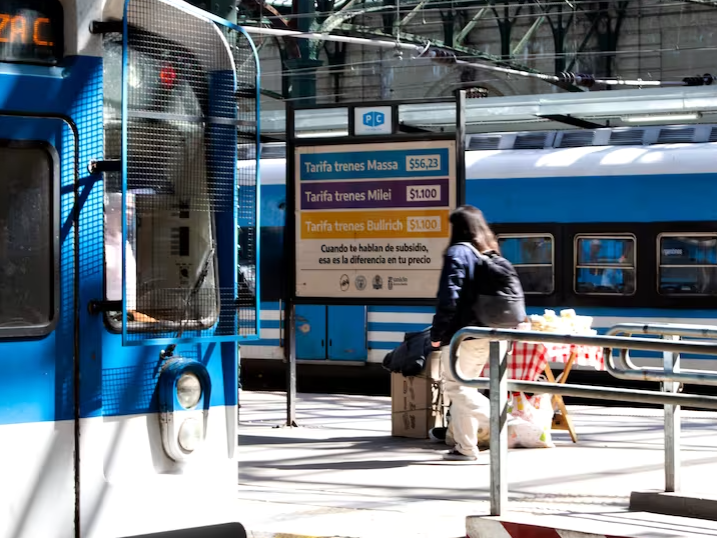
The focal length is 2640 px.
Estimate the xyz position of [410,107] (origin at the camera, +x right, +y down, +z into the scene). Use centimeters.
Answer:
(67, -209, 3418)

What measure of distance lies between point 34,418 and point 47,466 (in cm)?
18

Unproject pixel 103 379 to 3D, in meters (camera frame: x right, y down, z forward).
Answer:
(-0.96, 0.42, 9.97)

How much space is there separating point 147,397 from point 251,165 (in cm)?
157

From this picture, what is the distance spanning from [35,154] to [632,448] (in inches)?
436

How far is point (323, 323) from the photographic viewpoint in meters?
32.8

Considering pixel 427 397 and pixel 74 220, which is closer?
pixel 74 220

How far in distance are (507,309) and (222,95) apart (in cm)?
712

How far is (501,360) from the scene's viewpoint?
12611mm

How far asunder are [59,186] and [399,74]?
56708 millimetres

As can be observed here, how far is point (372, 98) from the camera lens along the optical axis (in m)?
66.7

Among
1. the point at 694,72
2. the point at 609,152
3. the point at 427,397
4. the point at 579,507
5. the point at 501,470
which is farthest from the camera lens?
the point at 694,72

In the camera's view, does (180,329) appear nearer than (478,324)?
Yes

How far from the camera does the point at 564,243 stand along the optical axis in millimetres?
30276

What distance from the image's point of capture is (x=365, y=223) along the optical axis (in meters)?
21.7

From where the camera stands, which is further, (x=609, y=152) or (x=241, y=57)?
(x=609, y=152)

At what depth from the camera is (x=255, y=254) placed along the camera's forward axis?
11.5 metres

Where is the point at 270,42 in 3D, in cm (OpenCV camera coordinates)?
(-221, -570, 6640)

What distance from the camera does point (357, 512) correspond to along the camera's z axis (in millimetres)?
15462

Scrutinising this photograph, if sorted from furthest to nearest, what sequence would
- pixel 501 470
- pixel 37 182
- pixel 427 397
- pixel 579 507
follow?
pixel 427 397 > pixel 579 507 > pixel 501 470 > pixel 37 182

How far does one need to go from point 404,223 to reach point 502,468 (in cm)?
892

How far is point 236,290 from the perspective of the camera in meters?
10.8

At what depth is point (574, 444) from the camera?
20.6 metres
